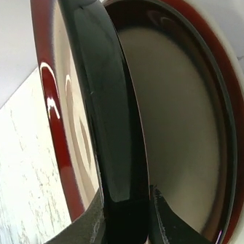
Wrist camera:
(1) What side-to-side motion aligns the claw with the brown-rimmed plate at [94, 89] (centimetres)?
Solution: 1.3cm to the left, approximately.
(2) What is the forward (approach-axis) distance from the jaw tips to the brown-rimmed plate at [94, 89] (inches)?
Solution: It's 0.2in.
